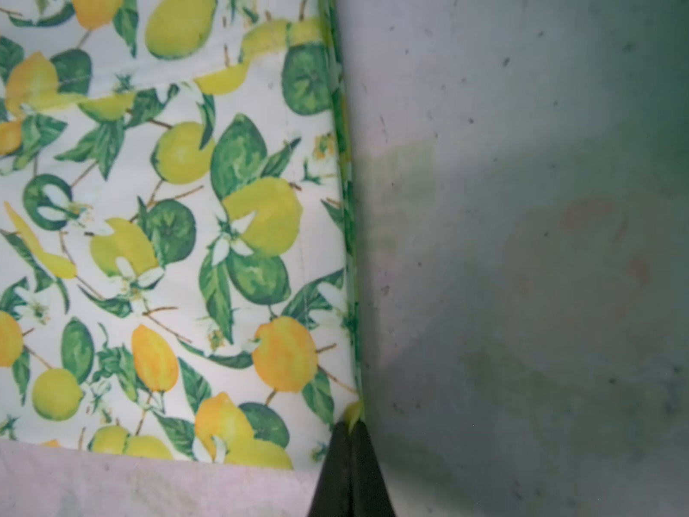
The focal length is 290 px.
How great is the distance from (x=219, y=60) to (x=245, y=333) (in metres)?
0.082

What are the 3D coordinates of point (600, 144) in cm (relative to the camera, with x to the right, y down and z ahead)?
(6.7, -2.8, 7.7)

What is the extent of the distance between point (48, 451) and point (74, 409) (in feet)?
0.125

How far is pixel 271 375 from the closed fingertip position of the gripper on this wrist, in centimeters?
2.9

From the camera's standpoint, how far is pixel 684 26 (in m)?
0.072

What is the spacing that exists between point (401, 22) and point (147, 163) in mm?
92

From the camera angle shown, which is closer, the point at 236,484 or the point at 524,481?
the point at 524,481

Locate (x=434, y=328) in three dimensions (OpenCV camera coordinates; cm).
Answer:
(2.8, 2.0, 8.9)

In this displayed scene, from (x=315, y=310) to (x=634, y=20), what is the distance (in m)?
0.110

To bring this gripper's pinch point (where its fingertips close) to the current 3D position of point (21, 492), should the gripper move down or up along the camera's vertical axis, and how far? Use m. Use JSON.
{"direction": "down", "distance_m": 0.055}

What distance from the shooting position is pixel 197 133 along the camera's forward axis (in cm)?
9.6

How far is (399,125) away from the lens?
3.53 inches

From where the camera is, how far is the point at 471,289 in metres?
0.086

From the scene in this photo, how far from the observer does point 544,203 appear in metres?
0.081

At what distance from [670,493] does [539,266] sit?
2.62 inches

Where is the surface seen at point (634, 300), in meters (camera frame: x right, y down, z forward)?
(0.077, 0.011, 0.076)

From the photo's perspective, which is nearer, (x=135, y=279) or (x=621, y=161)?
(x=621, y=161)

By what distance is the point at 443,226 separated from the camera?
0.088 metres

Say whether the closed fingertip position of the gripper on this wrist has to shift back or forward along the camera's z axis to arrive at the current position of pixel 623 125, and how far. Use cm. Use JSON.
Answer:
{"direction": "back", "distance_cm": 1.7}

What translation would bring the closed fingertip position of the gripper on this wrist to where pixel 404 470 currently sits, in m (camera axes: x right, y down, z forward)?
(0.020, 0.012, 0.001)

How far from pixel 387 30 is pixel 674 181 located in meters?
0.085

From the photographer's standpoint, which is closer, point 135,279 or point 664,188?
point 664,188

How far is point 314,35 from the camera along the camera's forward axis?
87 millimetres

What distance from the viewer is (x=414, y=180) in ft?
0.293

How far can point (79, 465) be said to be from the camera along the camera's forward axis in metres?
0.130
